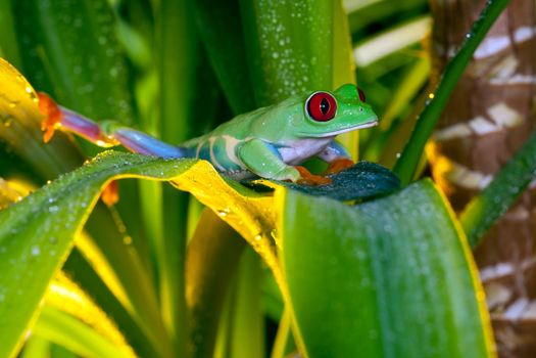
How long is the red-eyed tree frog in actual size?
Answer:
about 0.082 metres
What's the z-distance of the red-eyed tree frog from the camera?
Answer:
about 0.238 metres
